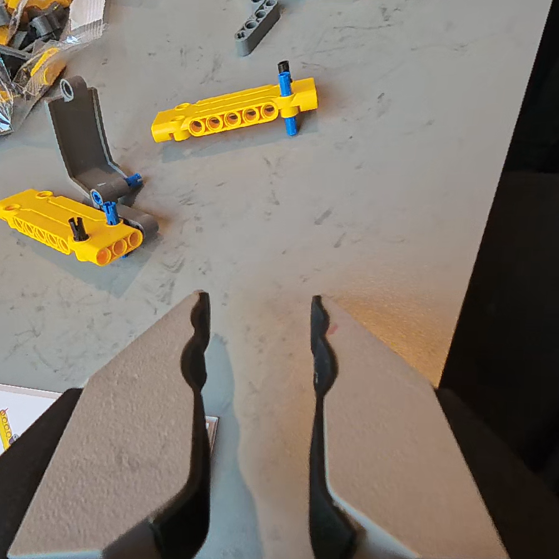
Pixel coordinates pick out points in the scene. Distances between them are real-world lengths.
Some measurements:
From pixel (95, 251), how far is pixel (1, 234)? 7.8 cm
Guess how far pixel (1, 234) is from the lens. 21.3 cm
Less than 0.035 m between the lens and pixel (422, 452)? No
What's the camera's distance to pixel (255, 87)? 22.9 cm
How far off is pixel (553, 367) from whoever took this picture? 23.3 cm
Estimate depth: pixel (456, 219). 17.8 cm
